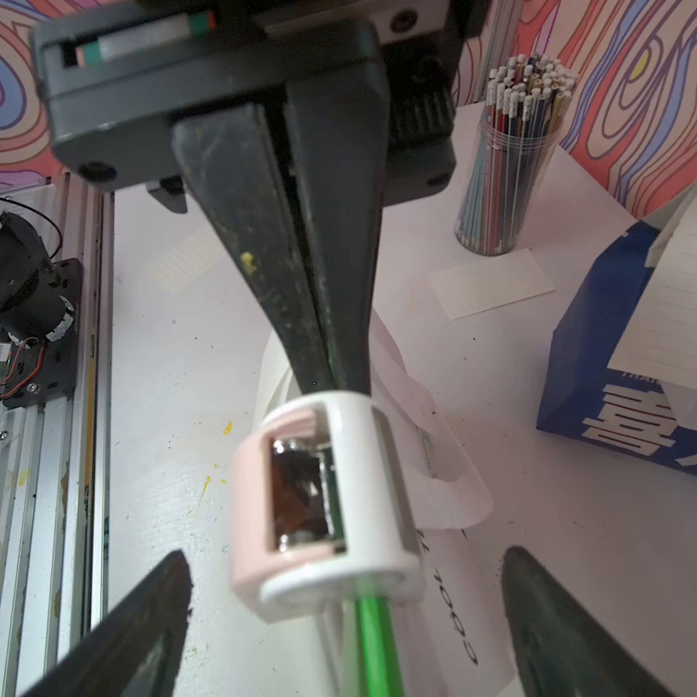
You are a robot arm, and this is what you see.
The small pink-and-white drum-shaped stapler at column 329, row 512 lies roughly 2.6 centimeters from the fingertips.
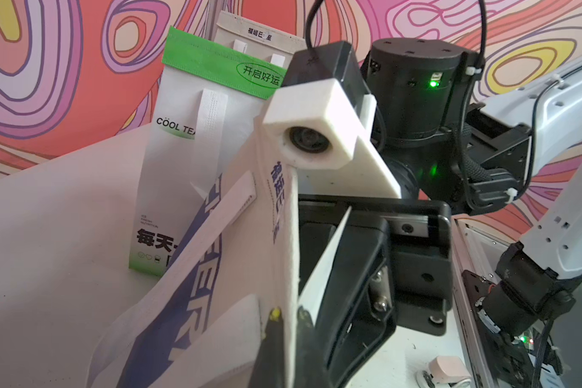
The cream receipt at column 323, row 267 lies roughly 3.8 centimeters from the fingertips.
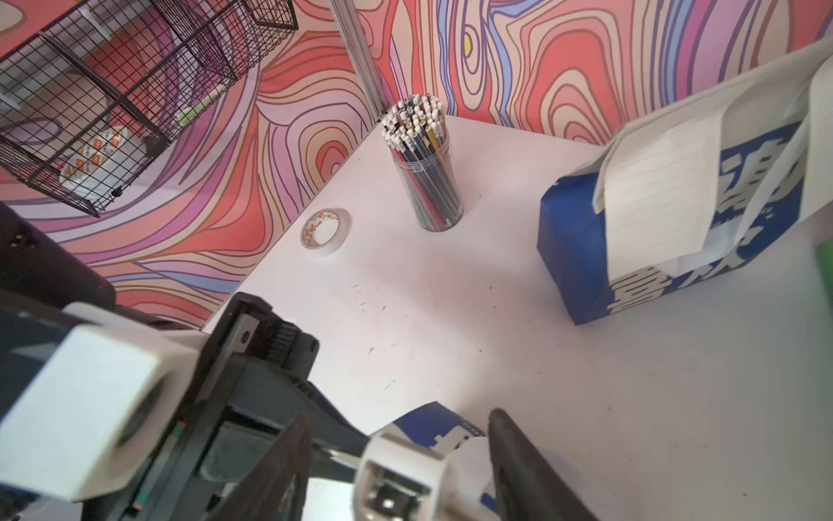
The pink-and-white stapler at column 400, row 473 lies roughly 1.9 centimeters from the fingertips.
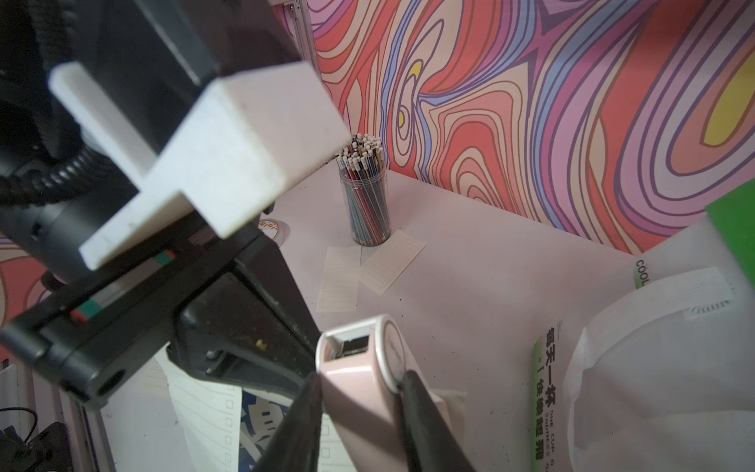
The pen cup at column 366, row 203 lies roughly 39.1 centimeters from the fingertips.
